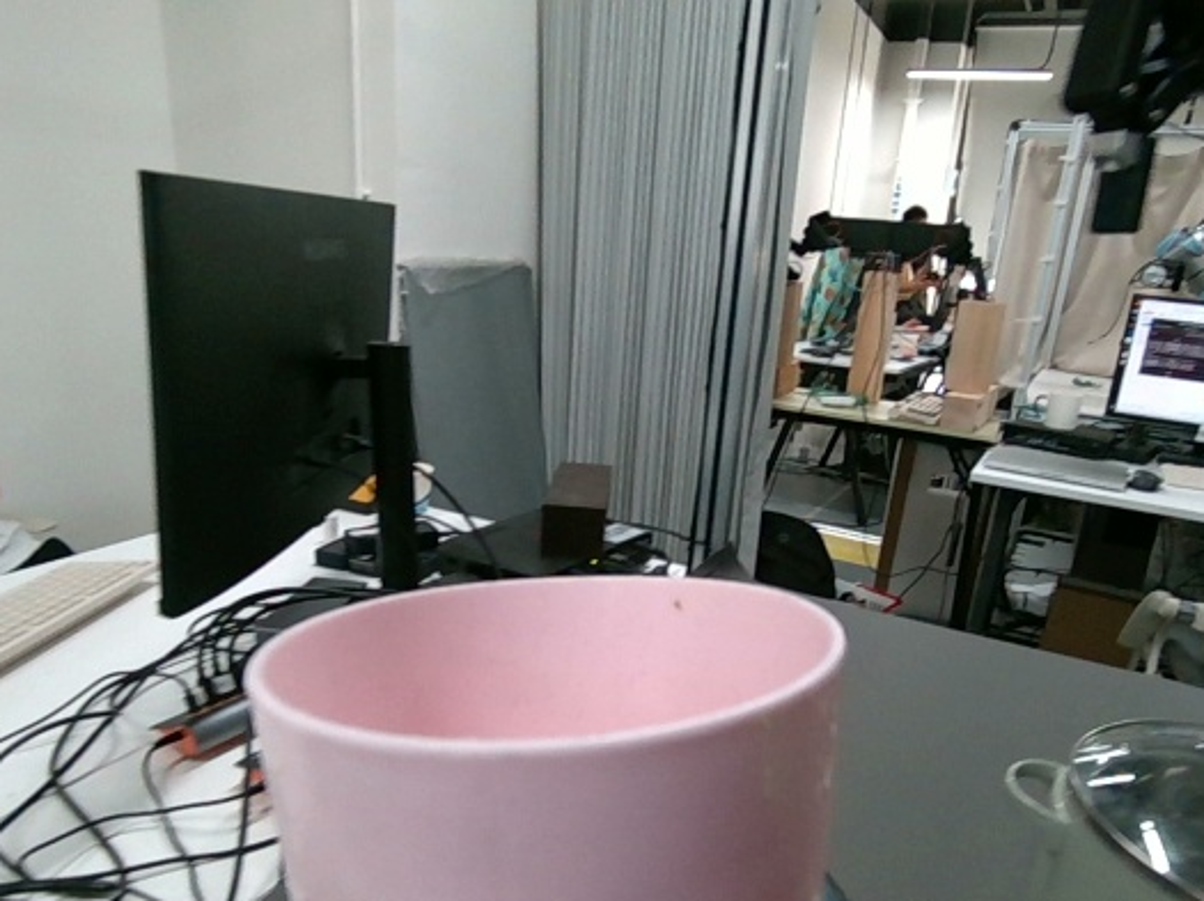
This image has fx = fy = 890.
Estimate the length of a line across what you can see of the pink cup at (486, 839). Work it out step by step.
Actual span ≈ 6.1 cm
Edge pixels: (280, 839), (826, 839)
Apparent span = 826 − 280 = 546 px
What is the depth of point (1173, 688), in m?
1.022
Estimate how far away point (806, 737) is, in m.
0.095
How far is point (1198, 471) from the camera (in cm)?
217.8
